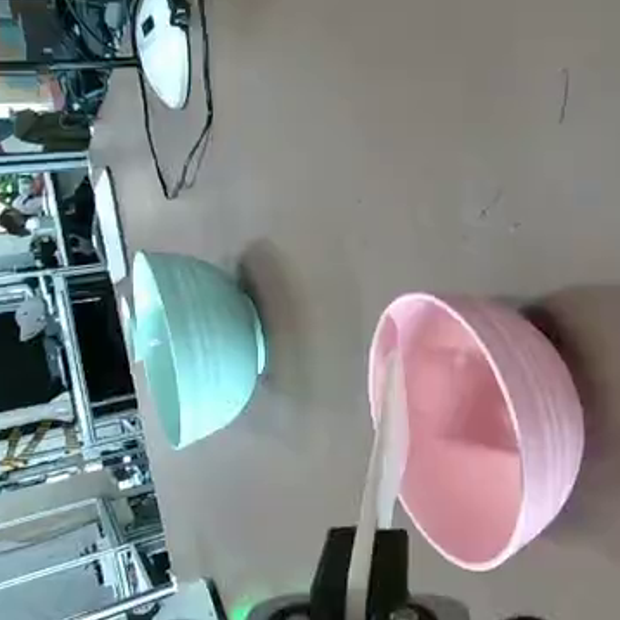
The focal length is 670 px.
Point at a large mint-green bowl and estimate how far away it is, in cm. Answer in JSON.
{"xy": [196, 326], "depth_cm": 59.3}
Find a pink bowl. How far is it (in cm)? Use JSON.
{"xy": [478, 470], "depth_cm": 32.2}
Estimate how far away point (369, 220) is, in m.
0.431
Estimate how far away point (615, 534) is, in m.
0.283
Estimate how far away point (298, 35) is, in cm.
47.8
